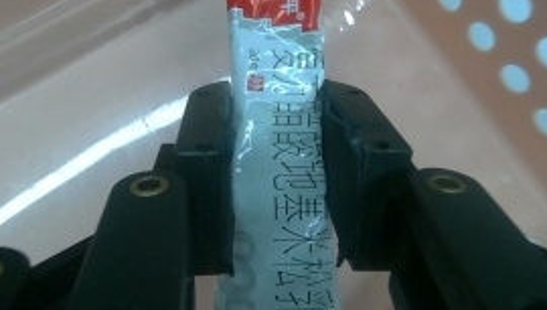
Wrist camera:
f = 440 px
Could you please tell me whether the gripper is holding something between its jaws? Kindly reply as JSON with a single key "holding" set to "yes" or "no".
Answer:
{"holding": "yes"}
Can you estimate how far the pink perforated basket @ (531, 35) is from the spot at pixel (400, 266)? (in cm)
Answer:
About 7.3 centimeters
How far is the spot at pixel (456, 227) from where the picture was taken? (in cm)
Answer:
About 6.8 centimeters
Is the spot at pixel (236, 280) nearer the camera than the spot at pixel (450, 296) is?
Answer:
No
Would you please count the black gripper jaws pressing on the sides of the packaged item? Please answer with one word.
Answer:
Two
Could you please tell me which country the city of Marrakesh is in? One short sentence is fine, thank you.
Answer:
Marrakesh is in Morocco.
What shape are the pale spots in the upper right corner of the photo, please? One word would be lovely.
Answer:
Round
is the camera less than 4.9 centimeters away from the pink perforated basket @ (531, 35)
Answer:
No
